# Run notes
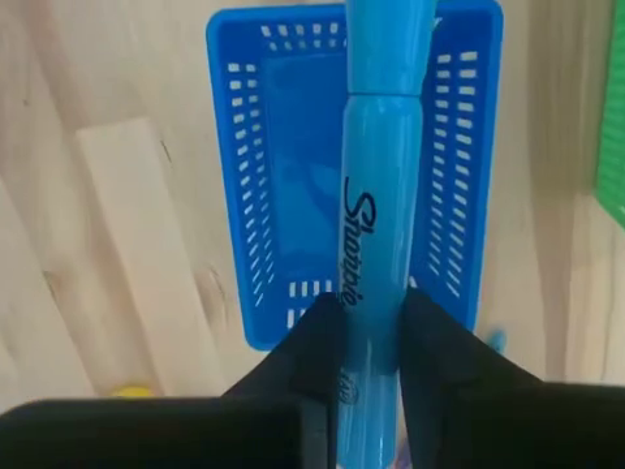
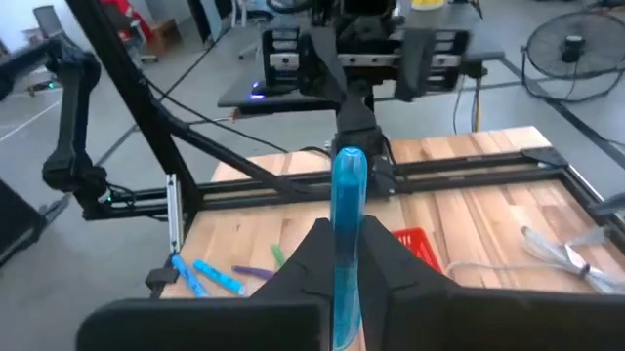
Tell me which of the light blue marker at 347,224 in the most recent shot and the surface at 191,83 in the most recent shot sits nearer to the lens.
Should be the light blue marker at 347,224 in the most recent shot.
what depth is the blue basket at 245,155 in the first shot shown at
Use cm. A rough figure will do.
It's about 20 cm away.
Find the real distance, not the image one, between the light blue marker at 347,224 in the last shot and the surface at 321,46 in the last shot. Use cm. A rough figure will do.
Around 20 cm.
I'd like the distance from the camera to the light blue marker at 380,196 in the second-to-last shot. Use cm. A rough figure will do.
It's roughly 8 cm from the lens.
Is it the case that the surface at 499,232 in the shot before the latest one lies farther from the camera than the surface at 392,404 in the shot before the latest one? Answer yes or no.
Yes
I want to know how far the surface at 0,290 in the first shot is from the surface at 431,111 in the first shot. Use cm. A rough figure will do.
It comes to 28 cm.
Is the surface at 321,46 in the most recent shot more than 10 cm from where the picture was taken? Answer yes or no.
Yes
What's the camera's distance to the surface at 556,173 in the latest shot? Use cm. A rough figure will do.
About 58 cm from the camera.
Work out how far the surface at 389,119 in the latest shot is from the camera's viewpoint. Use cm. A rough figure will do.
Estimated at 241 cm.
